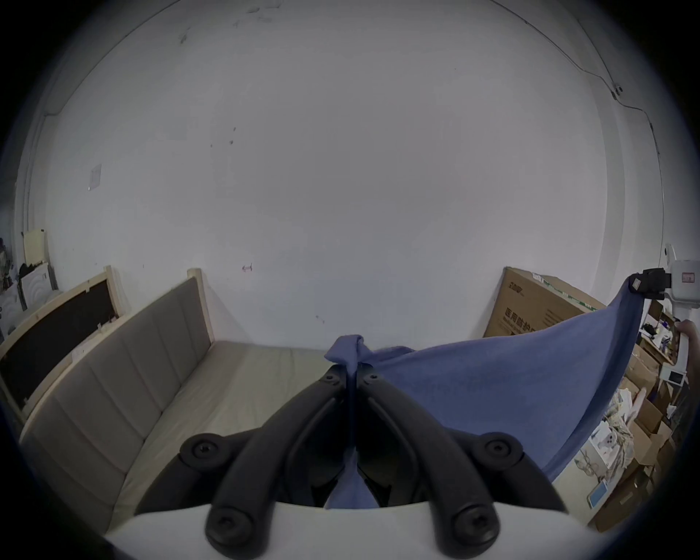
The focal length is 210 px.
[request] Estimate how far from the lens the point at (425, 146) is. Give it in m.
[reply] About 0.700 m.
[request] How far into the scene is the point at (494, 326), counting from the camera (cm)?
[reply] That's 95.3 cm.
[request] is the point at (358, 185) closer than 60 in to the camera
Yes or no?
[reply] Yes
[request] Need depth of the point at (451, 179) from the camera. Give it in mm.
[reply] The depth is 750 mm.
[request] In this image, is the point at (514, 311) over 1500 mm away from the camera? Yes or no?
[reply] No
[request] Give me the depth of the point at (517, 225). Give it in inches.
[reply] Depth: 32.5 in.
